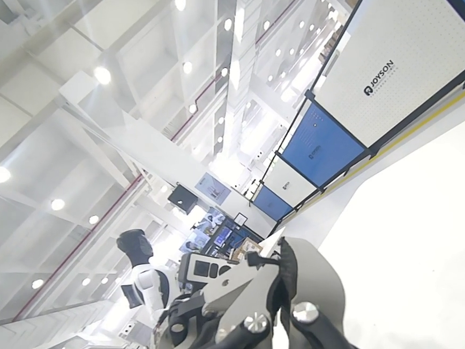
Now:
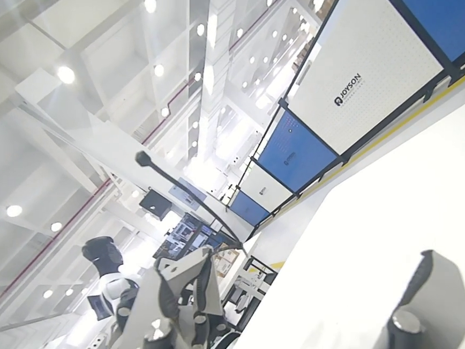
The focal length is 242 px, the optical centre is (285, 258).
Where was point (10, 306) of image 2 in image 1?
[54, 292]
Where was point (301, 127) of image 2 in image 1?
[327, 120]
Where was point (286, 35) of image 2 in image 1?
[314, 24]
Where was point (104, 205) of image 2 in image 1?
[136, 199]
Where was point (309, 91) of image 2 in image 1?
[337, 82]
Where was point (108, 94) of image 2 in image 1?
[140, 93]
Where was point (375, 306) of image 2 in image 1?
[418, 308]
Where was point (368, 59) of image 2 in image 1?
[402, 44]
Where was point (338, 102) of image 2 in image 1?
[368, 92]
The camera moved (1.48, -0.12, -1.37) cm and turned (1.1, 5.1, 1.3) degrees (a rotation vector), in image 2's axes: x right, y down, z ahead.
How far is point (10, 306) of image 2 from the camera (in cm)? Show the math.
Same point in image 1: (54, 292)
Lens distortion: too large to triangulate
Estimated depth ≈ 565.8 cm
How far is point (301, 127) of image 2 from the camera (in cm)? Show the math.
Same point in image 1: (327, 120)
Lens distortion: small
With the camera's turn undone = (327, 120) rotated by (-1.1, -5.1, -1.3) degrees = (302, 127)
Disparity in x = 302 - 301 = 1 px, too small to triangulate
Estimated depth ≈ 289.3 cm
